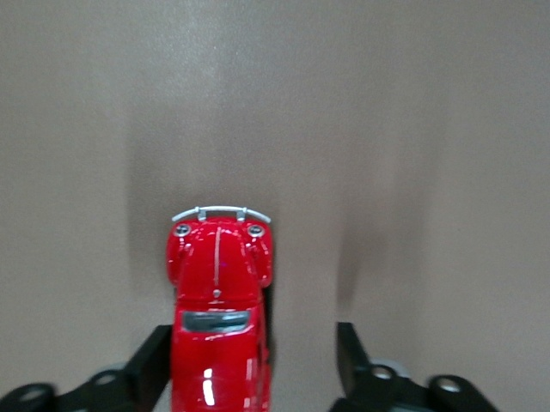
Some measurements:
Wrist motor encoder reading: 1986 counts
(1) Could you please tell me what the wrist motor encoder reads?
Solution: The wrist motor encoder reads 1986 counts.
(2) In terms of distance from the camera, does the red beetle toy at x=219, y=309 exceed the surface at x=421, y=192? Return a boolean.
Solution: false
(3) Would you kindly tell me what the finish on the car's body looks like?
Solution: Smooth and glossy
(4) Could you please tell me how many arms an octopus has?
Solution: Eight arms
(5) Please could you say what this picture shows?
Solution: The picture shows a red toy car on a plain greyish surface between two black gripper fingers.
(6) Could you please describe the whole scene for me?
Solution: A shiny red toy car with a silver front bumper sits on a plain greyish surface, seen from above. Two black gripper fingers with metal screws reach in from the bottom edge, one on each side, with the car nearer the left one. Soft shadows or reflections show on the surface around them.
